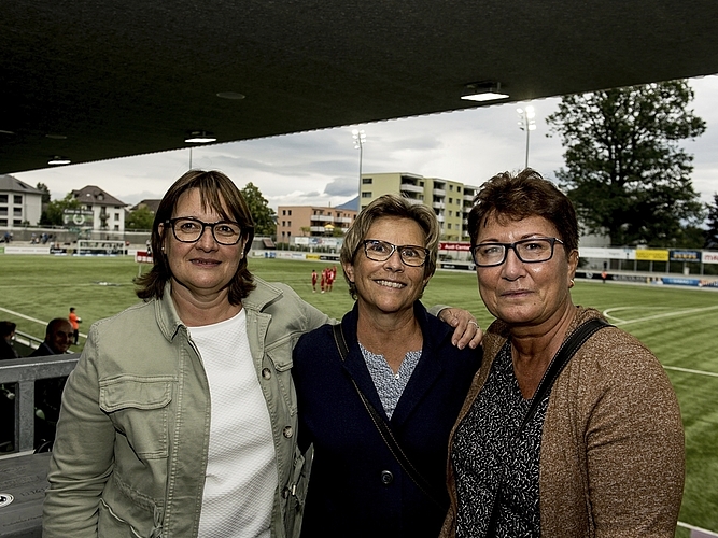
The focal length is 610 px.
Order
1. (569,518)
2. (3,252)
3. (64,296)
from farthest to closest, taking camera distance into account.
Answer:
(3,252), (64,296), (569,518)

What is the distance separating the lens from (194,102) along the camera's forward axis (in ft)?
21.3

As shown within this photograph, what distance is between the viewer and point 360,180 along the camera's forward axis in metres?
53.0

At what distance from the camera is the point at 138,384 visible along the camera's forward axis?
2032 millimetres

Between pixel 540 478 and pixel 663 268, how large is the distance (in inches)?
1877

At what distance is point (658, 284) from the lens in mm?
43302

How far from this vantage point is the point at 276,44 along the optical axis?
4.32 meters

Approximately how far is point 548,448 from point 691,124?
57.7 meters

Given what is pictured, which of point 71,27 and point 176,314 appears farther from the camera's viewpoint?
point 71,27

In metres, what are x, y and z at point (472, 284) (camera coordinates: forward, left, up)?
(37.45, -6.96, -0.96)

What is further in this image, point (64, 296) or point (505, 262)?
point (64, 296)

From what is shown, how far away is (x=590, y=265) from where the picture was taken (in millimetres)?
47731

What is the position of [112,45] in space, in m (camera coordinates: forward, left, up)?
(4.45, 1.78, 1.62)

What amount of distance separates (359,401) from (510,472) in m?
0.67

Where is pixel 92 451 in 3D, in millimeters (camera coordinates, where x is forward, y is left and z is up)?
(2039, 885, -605)

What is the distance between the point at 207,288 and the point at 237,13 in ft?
7.13

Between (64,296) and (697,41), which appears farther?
(64,296)

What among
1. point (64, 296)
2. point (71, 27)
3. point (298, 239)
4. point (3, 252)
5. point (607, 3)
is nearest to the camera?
point (607, 3)

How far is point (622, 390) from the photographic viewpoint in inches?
62.3

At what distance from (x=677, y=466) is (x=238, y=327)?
1.52 meters

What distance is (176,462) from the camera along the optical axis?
2050 millimetres

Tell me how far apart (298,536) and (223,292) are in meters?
1.03

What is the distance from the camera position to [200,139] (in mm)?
8860
